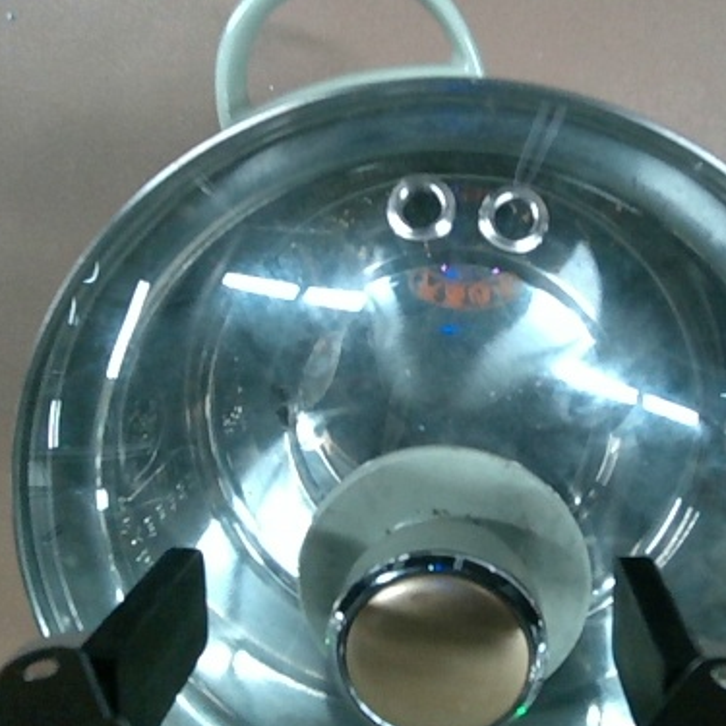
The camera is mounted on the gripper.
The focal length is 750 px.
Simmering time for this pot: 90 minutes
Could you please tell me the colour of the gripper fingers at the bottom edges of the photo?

Black

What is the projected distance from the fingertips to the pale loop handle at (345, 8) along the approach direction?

Approximately 15.6 cm.

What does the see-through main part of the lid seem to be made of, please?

Clear glass

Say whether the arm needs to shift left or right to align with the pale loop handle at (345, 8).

Left.

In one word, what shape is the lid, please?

Round

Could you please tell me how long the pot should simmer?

90 minutes

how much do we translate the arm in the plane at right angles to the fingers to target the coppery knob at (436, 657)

0.6 cm right; 0.4 cm down.

